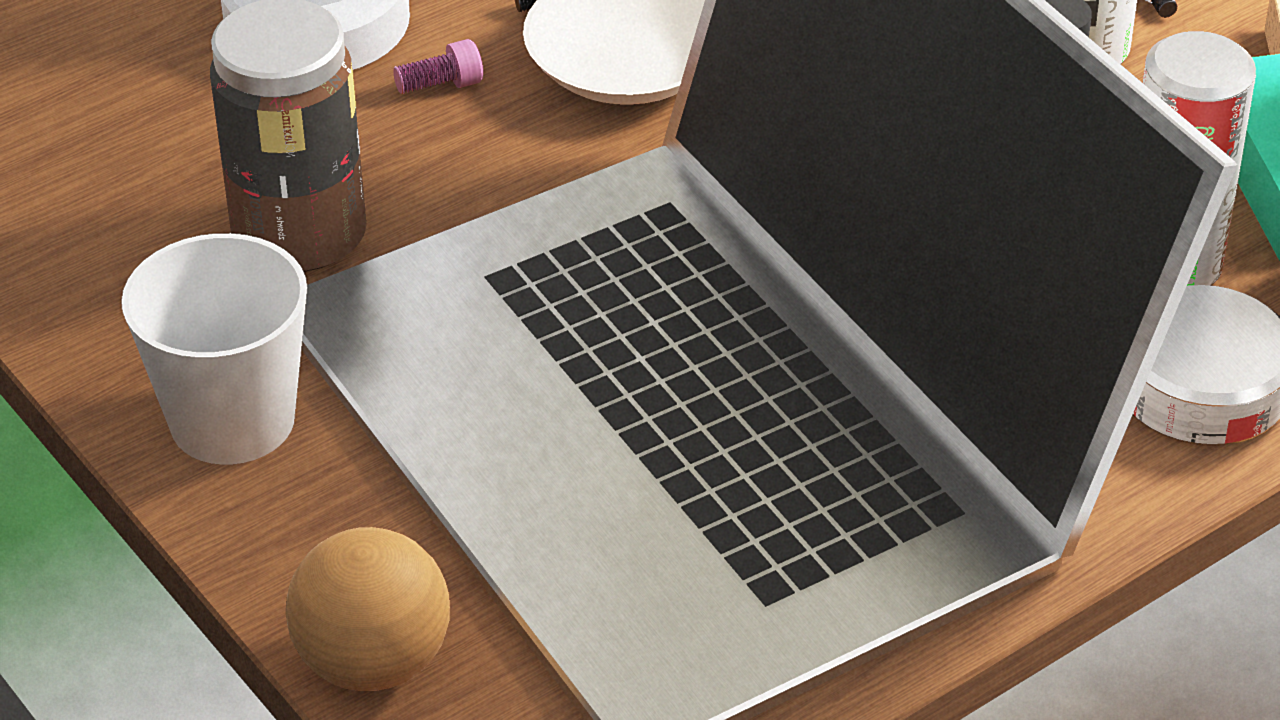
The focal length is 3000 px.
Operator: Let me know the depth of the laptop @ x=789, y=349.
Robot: 1.48 meters
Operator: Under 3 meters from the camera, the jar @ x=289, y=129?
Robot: Yes
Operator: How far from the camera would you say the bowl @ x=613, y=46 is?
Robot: 1.68 meters
